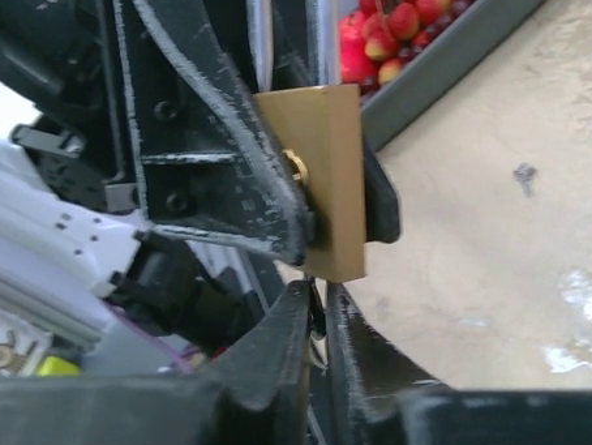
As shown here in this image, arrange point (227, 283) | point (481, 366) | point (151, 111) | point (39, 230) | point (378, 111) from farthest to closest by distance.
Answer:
point (227, 283) → point (378, 111) → point (39, 230) → point (481, 366) → point (151, 111)

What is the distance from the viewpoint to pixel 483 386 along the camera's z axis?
0.033 meters

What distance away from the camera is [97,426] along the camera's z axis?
1.28 inches

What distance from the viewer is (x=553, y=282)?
338 millimetres

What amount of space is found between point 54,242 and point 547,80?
46.4 centimetres

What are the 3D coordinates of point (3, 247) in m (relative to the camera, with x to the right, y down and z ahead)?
(-0.416, 0.036, 0.746)

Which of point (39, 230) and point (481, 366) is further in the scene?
point (39, 230)

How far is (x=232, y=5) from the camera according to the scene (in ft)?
0.580

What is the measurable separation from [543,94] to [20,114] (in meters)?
0.410

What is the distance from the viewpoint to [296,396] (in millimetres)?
77

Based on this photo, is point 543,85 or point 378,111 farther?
point 378,111

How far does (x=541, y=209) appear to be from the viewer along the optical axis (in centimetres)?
38.0

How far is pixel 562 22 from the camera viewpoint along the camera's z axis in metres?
0.486

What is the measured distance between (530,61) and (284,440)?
0.518m

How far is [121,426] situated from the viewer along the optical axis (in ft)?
0.106

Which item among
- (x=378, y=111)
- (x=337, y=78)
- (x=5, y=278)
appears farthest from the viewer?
(x=5, y=278)

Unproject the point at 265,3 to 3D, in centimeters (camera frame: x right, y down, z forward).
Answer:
(-0.8, -6.1, 14.4)

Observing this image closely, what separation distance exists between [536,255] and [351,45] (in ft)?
1.276

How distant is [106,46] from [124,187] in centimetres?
4.7

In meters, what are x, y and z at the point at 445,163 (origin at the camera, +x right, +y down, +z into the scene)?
(0.145, -0.057, 0.491)

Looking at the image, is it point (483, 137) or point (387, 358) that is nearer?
point (387, 358)

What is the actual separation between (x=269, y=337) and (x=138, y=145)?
93 mm

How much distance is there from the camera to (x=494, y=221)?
405mm
